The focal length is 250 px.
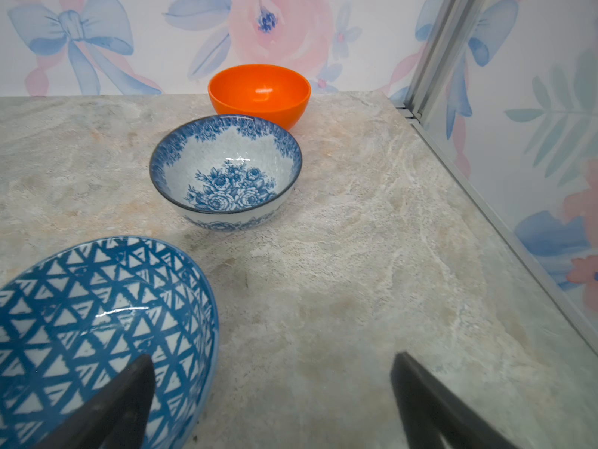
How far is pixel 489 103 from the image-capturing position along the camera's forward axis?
13.72 inches

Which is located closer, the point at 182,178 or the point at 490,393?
the point at 490,393

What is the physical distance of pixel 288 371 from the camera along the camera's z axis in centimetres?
15.9

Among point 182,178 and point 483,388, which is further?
point 182,178

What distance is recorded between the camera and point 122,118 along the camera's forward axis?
30.9 centimetres

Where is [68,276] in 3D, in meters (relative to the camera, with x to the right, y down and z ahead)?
(-0.132, 0.028, 0.131)

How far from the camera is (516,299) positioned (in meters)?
0.21

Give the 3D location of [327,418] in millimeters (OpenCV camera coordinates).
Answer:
(15, 105, 147)

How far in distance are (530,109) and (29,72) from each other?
63.6 centimetres

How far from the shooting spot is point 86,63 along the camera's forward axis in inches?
12.82

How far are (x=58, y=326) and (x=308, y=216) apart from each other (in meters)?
0.20

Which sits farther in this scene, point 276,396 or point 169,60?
point 169,60

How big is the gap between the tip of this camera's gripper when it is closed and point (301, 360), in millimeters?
78

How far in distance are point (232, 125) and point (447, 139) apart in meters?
0.34

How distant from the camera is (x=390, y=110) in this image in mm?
391

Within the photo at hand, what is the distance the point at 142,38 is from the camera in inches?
12.70

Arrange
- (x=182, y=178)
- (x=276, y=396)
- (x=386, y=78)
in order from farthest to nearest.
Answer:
(x=386, y=78)
(x=182, y=178)
(x=276, y=396)

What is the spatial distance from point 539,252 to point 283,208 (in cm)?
28.1

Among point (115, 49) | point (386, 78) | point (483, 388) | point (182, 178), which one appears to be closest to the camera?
point (483, 388)

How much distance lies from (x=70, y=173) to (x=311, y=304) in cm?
27.3

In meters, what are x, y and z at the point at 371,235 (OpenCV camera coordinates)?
(0.064, 0.009, 0.237)

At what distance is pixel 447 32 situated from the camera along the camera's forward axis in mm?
379

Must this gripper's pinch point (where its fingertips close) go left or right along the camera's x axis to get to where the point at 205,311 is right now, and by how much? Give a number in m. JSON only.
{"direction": "left", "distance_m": 0.037}

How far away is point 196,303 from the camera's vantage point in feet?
0.45

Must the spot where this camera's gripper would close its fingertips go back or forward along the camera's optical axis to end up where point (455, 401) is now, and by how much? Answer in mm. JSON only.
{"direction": "back", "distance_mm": 18}

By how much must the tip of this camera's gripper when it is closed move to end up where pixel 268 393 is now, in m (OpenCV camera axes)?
(-0.008, 0.045, 0.057)

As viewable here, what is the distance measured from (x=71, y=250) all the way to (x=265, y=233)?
0.444 ft
